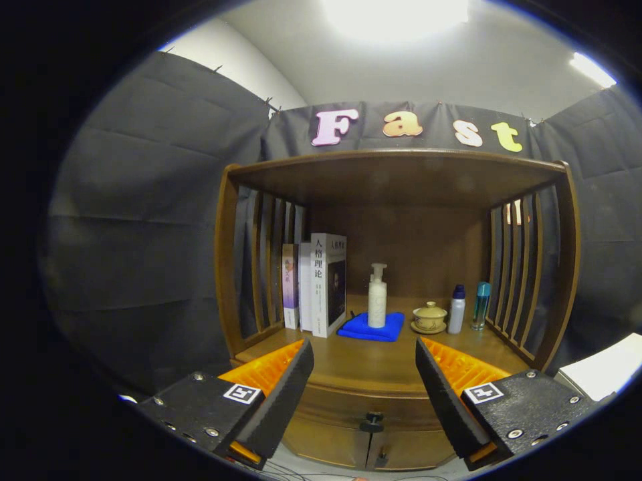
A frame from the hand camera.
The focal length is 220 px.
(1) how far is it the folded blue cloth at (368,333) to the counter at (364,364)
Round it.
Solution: Estimated: 4 inches.
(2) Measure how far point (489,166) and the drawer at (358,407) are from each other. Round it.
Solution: My estimate is 18 inches.
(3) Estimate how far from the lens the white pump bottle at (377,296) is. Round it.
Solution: I'd say 19 inches.
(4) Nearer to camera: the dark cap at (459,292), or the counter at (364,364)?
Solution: the counter
